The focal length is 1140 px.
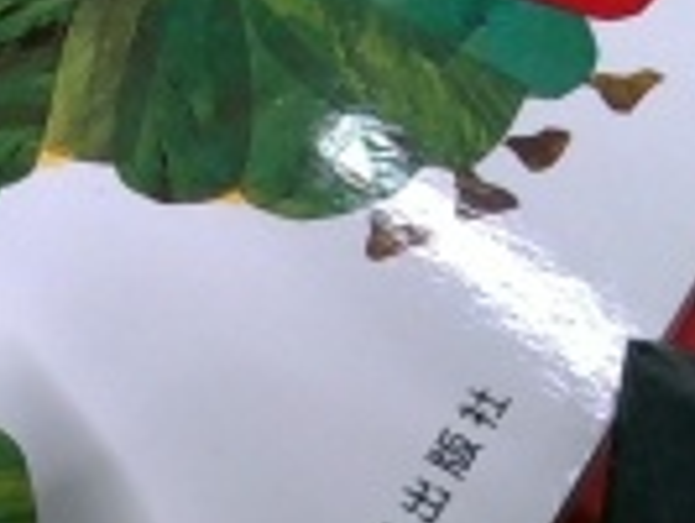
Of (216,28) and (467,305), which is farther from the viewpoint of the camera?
(216,28)

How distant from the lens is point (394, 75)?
0.407ft

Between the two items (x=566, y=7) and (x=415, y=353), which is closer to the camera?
(x=415, y=353)

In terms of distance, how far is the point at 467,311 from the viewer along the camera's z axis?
10.4 cm

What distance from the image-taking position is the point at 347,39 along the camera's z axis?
12.8cm

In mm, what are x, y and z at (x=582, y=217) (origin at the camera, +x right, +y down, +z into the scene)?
(21, -4, 109)

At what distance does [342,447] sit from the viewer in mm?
98

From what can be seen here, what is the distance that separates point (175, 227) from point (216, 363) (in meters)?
0.017

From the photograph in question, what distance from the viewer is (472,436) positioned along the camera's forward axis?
98 millimetres

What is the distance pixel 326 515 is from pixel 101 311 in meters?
0.030

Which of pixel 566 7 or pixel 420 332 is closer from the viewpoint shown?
pixel 420 332

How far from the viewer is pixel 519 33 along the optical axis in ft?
0.414

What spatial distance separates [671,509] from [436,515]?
0.019m

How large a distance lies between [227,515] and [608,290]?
39 millimetres

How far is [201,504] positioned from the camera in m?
0.095

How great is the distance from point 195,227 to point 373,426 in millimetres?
28

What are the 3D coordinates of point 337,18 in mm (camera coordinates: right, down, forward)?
(-2, -27, 131)

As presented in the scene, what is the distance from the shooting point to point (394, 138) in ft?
0.387

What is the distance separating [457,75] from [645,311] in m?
0.034

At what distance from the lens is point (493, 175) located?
113 mm

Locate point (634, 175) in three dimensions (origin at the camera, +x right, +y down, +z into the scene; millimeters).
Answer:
(26, -8, 112)
